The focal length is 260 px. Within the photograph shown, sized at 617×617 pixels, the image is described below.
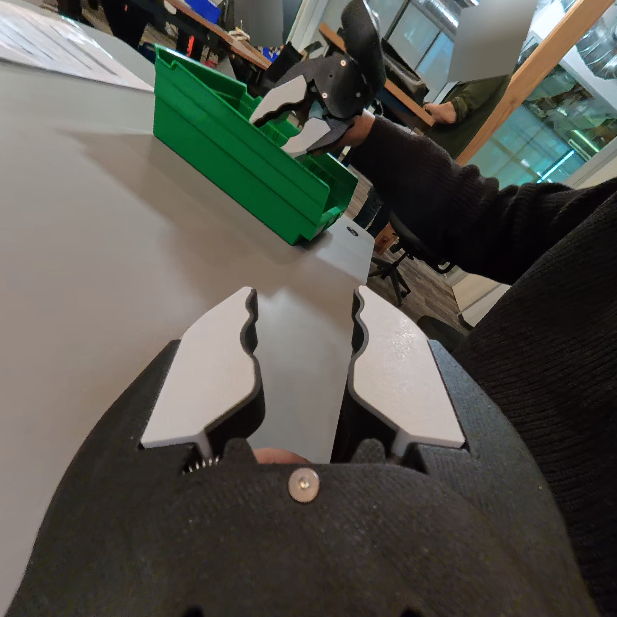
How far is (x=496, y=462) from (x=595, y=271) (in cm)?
29.5

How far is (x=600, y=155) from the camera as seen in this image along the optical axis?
276.6cm

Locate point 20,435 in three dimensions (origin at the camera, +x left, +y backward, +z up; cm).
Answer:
(13.5, -12.1, -6.0)

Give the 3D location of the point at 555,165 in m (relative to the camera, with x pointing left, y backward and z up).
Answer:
(-4.145, -4.351, 2.401)

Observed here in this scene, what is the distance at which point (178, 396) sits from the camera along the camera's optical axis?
0.072m

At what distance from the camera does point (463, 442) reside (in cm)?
6.0

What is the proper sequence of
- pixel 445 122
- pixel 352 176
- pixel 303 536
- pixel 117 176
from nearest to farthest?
pixel 303 536
pixel 117 176
pixel 352 176
pixel 445 122

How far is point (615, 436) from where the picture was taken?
17.5cm

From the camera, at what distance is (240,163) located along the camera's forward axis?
35.4 cm

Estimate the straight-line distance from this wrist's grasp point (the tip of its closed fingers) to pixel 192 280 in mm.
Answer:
146

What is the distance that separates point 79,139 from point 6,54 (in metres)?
0.158

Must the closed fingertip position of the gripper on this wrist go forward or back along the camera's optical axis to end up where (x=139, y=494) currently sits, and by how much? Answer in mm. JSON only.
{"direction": "back", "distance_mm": 92}

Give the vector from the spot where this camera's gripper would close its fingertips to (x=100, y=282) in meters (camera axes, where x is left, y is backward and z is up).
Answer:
(0.153, -0.048, 0.009)

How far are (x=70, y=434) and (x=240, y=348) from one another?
0.386ft

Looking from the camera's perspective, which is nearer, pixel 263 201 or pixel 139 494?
pixel 139 494

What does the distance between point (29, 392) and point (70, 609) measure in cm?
14.5

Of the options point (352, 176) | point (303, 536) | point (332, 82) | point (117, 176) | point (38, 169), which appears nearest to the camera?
point (303, 536)

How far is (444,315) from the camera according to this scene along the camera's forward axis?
2.817 metres

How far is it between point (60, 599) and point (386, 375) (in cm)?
7.5

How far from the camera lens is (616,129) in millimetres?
3246

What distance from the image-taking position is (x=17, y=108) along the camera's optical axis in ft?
0.869

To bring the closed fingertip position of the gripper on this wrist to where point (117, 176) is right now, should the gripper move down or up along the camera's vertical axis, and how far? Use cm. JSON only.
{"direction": "up", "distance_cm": 13.2}

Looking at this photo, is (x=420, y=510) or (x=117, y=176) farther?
(x=117, y=176)

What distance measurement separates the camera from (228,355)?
8.5 centimetres

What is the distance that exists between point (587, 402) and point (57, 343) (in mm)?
366

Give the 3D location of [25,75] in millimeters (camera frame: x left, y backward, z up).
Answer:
(338, -309, 278)
